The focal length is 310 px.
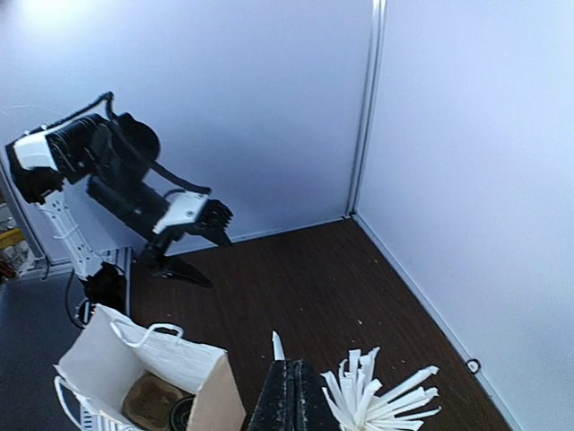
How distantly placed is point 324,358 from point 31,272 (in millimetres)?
884

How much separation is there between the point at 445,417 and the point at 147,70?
3.209 feet

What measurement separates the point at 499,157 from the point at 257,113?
561 millimetres

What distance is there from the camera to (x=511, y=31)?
36.5 cm

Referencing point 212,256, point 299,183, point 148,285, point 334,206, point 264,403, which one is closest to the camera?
point 264,403

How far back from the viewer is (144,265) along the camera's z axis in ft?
1.142

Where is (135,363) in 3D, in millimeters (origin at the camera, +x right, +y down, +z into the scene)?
(-283, 272, 457)

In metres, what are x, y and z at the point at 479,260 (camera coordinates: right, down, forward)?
(0.396, 0.100, 0.552)

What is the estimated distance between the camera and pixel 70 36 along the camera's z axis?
457 mm

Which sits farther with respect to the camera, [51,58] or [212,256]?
[212,256]

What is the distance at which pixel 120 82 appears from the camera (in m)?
0.567

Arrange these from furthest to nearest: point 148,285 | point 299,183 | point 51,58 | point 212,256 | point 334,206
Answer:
point 334,206
point 299,183
point 212,256
point 148,285
point 51,58

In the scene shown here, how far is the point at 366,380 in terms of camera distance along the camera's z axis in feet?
1.231

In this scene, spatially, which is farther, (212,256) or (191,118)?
(212,256)

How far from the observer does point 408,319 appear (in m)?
0.674

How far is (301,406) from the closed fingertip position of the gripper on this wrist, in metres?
0.027

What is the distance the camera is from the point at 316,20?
63.6 cm

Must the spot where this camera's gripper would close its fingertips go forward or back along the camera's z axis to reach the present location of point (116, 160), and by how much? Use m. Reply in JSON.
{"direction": "forward", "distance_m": 0.174}

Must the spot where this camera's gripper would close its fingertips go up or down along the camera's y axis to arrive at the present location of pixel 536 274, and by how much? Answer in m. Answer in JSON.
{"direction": "down", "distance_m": 0.055}

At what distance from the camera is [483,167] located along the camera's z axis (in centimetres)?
50.9

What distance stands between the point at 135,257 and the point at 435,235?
32.74 inches

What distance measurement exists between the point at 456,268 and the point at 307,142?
0.513 metres

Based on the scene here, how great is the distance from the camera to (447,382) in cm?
53.3

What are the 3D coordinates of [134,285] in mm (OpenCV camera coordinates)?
(-415, 191, 713)

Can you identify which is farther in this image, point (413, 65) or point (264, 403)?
point (413, 65)

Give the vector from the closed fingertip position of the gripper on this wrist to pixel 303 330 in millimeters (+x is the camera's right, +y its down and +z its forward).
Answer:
(25, 208, 555)

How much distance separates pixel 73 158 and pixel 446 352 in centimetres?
78.6
